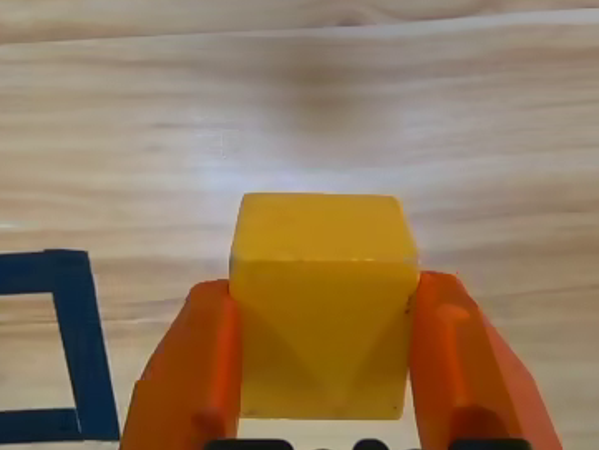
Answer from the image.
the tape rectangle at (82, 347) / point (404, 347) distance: 20.5 cm
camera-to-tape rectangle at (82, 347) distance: 30.0 cm
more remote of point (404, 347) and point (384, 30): Point (384, 30)
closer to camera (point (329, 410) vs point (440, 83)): Point (329, 410)
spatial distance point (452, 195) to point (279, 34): 9.6 cm
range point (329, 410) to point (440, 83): 15.7 cm
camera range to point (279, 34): 25.4 cm
